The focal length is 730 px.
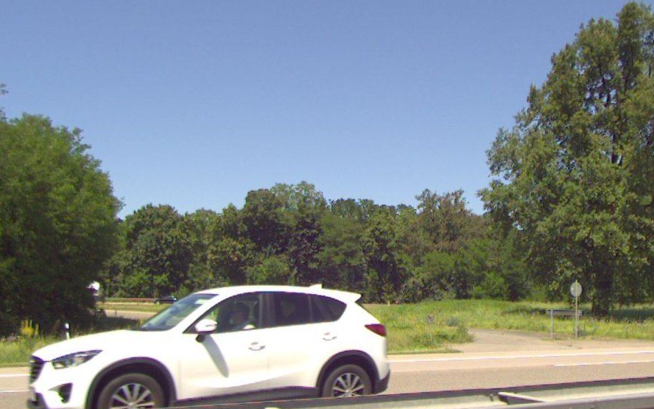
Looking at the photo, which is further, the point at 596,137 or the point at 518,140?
the point at 518,140

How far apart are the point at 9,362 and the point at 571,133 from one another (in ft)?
145

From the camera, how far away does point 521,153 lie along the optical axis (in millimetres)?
54816

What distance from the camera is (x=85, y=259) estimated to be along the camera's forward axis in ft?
182

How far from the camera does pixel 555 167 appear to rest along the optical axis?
51740mm

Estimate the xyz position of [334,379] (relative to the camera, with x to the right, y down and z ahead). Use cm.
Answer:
(10, 210, 888)

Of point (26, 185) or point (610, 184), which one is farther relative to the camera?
point (610, 184)

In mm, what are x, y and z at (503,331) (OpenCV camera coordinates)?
(2574, 1788, 10371)

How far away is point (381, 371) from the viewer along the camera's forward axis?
363 inches

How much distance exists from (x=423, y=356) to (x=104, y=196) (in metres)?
45.5

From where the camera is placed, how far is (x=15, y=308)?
46.6m

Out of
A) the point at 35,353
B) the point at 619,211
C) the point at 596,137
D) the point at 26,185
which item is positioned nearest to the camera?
the point at 35,353

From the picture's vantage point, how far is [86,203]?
48780 mm

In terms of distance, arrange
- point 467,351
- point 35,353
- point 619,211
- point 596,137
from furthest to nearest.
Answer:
point 596,137 → point 619,211 → point 35,353 → point 467,351

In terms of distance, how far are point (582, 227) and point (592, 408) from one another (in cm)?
4644

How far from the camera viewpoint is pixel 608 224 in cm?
4827

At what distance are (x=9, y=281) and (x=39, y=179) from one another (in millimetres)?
6560

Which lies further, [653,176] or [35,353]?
[653,176]

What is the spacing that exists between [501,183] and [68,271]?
33.0m

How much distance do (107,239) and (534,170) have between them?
111 ft

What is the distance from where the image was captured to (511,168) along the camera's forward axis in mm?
54837

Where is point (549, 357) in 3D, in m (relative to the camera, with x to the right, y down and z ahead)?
(6.26, 4.11, 19.83)

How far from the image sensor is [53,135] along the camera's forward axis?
1958 inches
